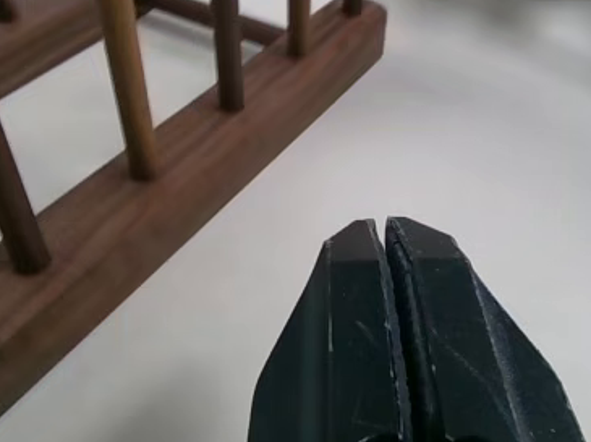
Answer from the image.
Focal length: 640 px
How long would a straight line from point [212, 221] to point [41, 365] be (centimetres)?
Answer:
6.1 centimeters
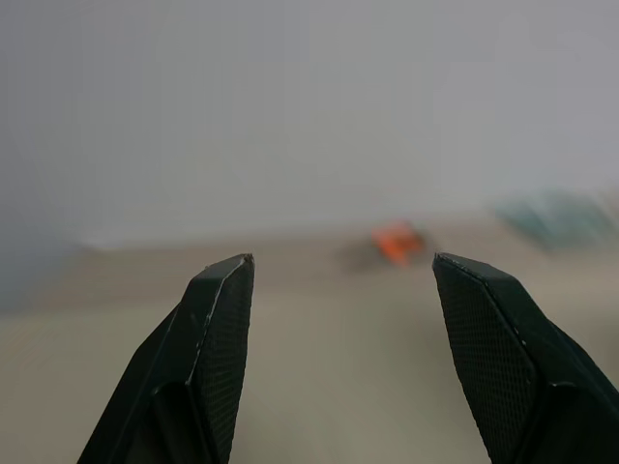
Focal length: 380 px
How long would a straight line from point [557, 345] to point [125, 385] be (centimetres)?
Answer:
7.0 centimeters
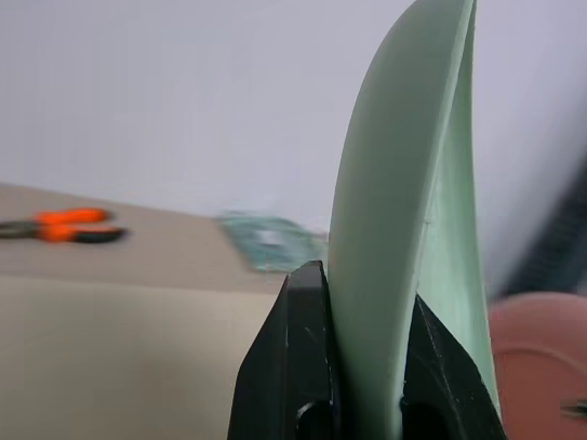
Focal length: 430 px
How long would a straight line from point [408, 120] to point [412, 122] be (centimetres)?
Answer:
0.1 centimeters
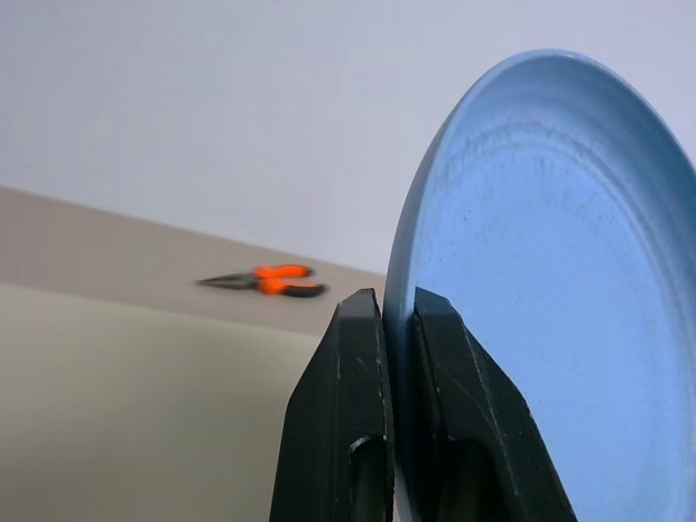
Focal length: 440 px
How long would a straight line from point [627, 123] to point [435, 307] be (centimetres)?
Answer:
14.7 centimeters
